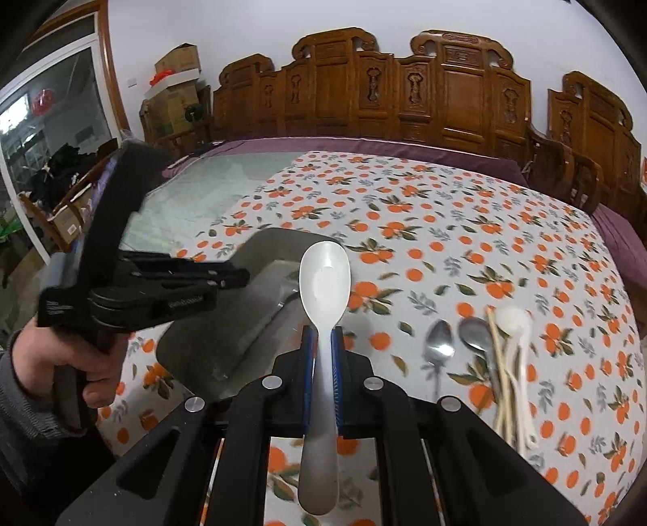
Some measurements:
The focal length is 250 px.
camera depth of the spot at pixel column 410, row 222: 373 mm
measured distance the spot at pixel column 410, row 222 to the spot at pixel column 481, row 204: 179 mm
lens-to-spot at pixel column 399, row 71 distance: 899 mm
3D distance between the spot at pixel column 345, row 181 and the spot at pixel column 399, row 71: 958 mm
